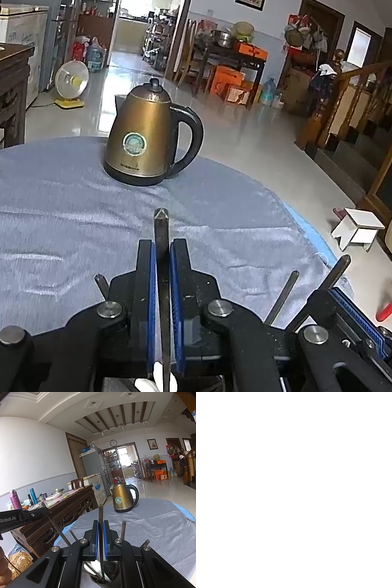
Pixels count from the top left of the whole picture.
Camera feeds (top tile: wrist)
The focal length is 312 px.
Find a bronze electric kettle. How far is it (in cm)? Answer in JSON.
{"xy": [152, 140], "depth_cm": 67.9}
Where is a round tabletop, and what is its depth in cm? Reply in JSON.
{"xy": [37, 226], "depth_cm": 51.9}
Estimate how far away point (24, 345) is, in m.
0.06
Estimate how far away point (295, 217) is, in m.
0.75
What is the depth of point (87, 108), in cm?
281.6
